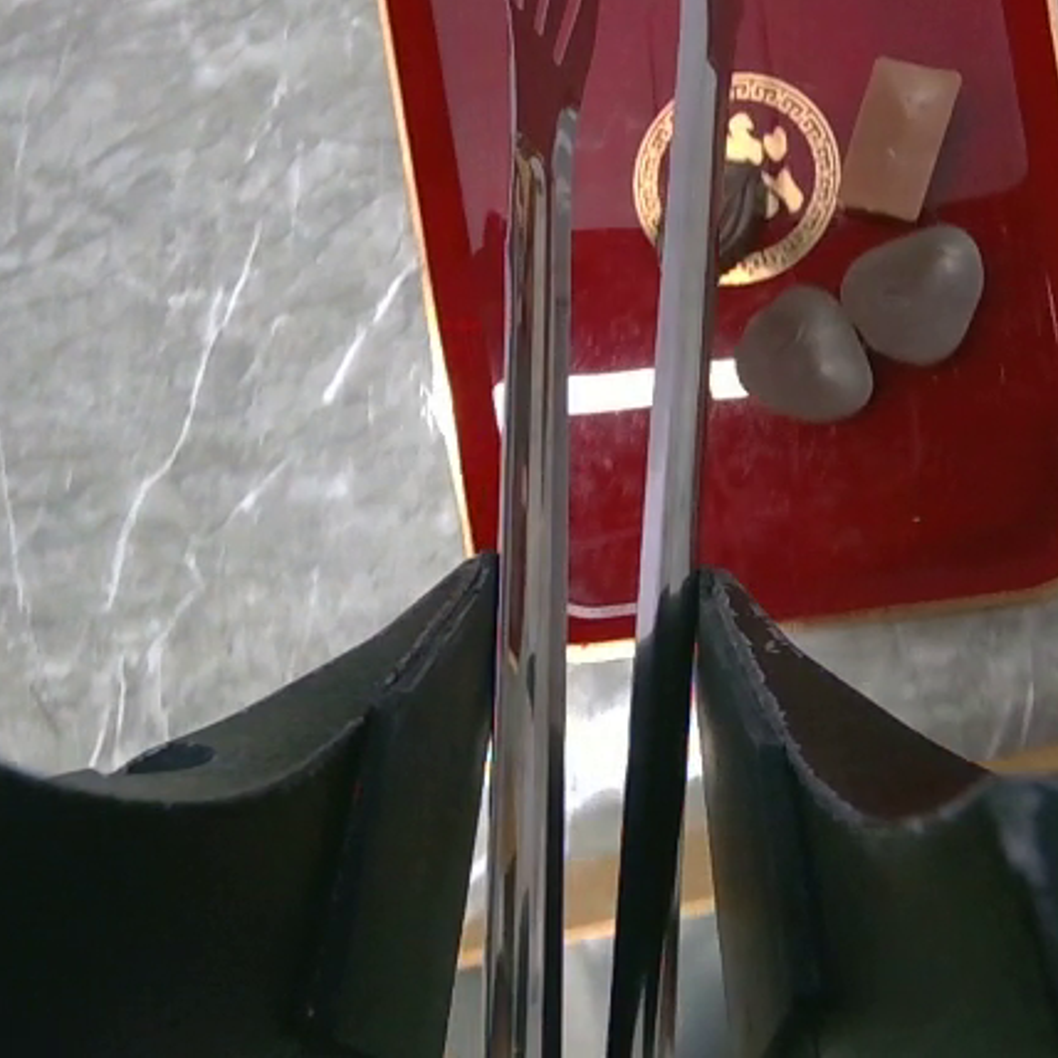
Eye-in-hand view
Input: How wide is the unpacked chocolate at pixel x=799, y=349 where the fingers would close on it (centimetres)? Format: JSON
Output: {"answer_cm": 3.0}
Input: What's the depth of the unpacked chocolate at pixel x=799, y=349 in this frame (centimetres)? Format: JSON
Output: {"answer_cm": 23.6}
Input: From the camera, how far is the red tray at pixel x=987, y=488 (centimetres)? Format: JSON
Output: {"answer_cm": 24.8}
